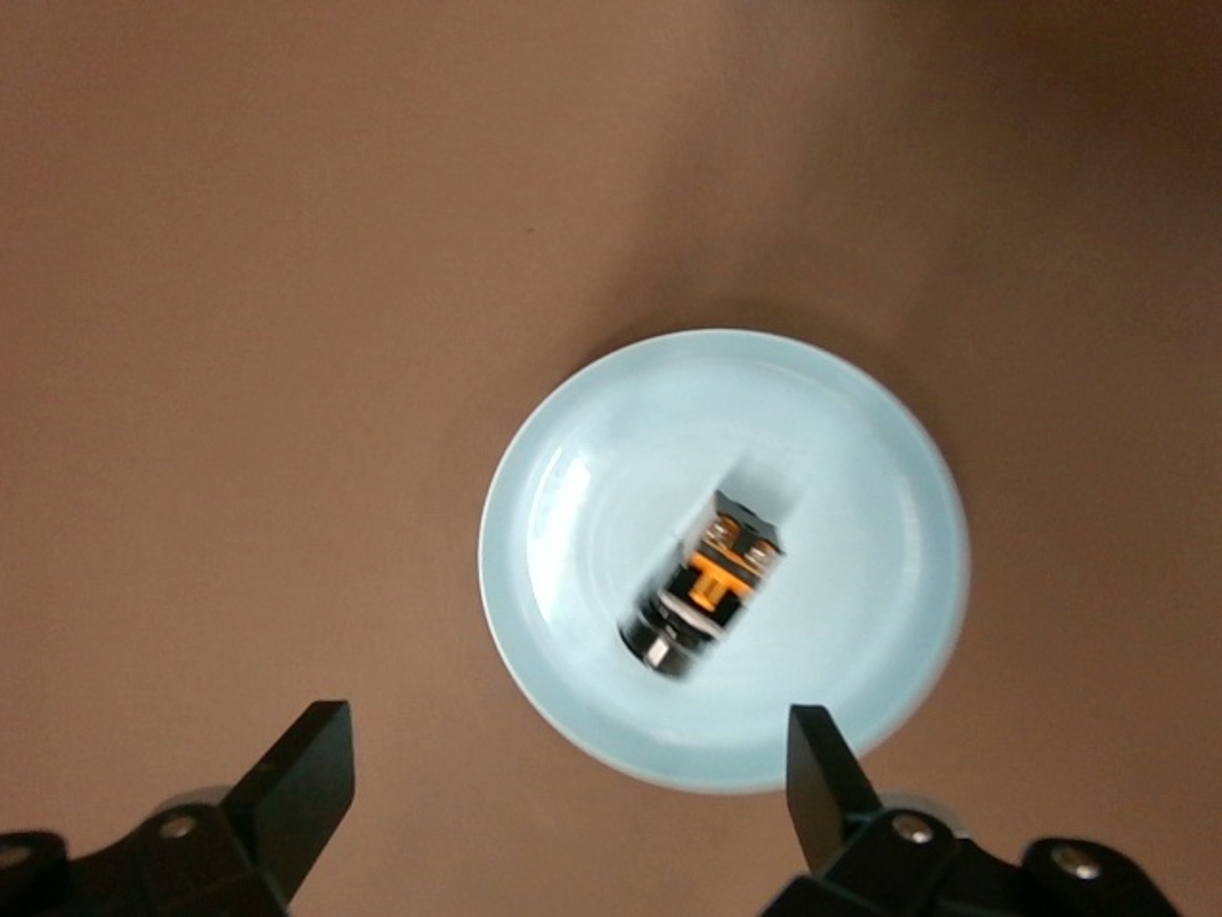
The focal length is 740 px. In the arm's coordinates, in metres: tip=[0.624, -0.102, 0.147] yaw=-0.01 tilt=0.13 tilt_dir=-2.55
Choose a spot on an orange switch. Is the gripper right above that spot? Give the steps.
Orange switch: at (701, 583)
Going straight down, the gripper lands at: (628, 564)
Error right in the image ≈ 0.029 m
Error up in the image ≈ 0.003 m
Image right, in the arm's axes = (cos(yaw), sin(yaw)) = (cos(-0.01), sin(-0.01)) = (1.000, -0.010)
Image up, in the arm's axes = (-sin(yaw), cos(yaw)) = (0.010, 1.000)
Move = error right × image right + error up × image up = 0.029 × (1.000, -0.010) + 0.003 × (0.010, 1.000) = (0.029, 0.003) m
Goal = tip + move = (0.624, -0.102) + (0.029, 0.003) = (0.653, -0.099) m
Distance to move = √(0.029² + 0.003²) = 0.029 m
Lined up (within 0.02 m)? 0.029 ≥ 0.02, so no
